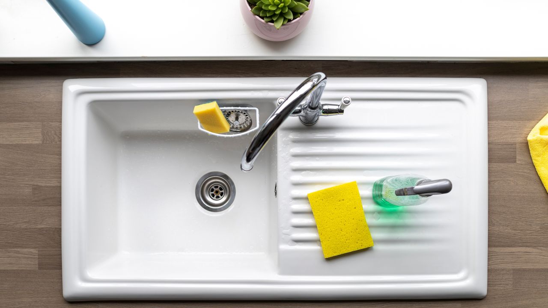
<question>Is the metal drain strainer @ (x=215, y=191)'s width bigger than 0.069 metres?</question>
<answer>Yes.</answer>
<question>Check whether the small yellow sponge @ (x=340, y=220) measures more than 0.06 metres from side to side.</question>
<answer>Yes.</answer>
<question>In the real world, how long is the small yellow sponge @ (x=340, y=220)? Roughly is fine. Reply in plain English.</question>
<answer>The longest measurement of the small yellow sponge @ (x=340, y=220) is around 0.16 metres.</answer>
<question>For this image, determine the depth of the metal drain strainer @ (x=215, y=191). Roughly is fine. Reply in plain English.</question>
<answer>The metal drain strainer @ (x=215, y=191) sits 0.99 metres from the camera.</answer>
